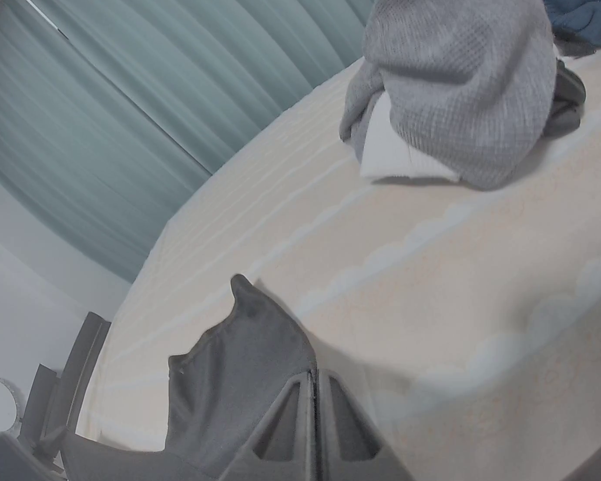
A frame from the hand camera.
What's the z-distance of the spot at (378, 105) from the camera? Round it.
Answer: approximately 17 centimetres
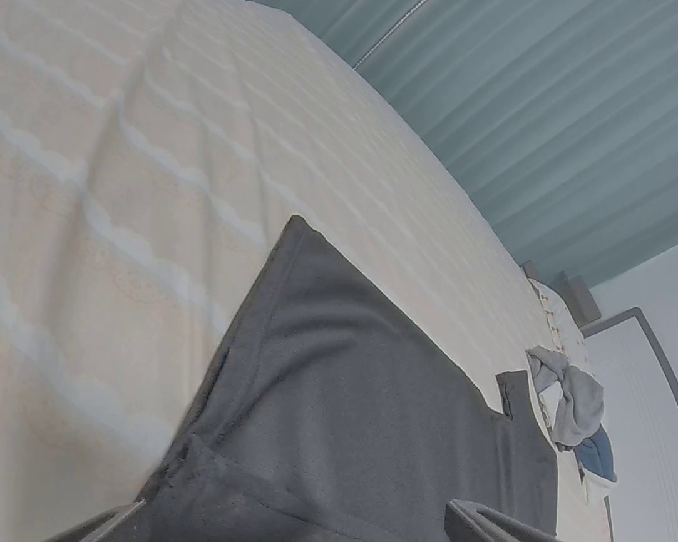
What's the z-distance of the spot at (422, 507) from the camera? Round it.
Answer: approximately 19 centimetres
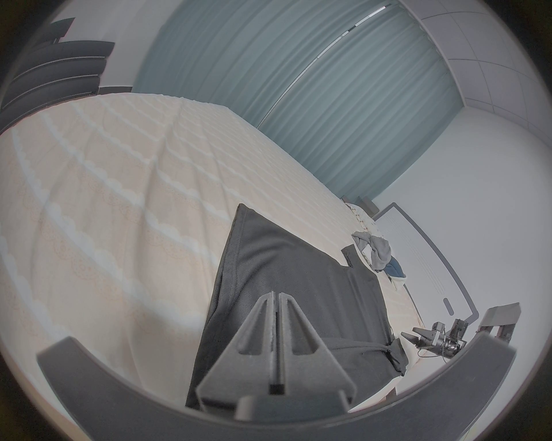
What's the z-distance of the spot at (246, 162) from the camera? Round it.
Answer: approximately 43 centimetres
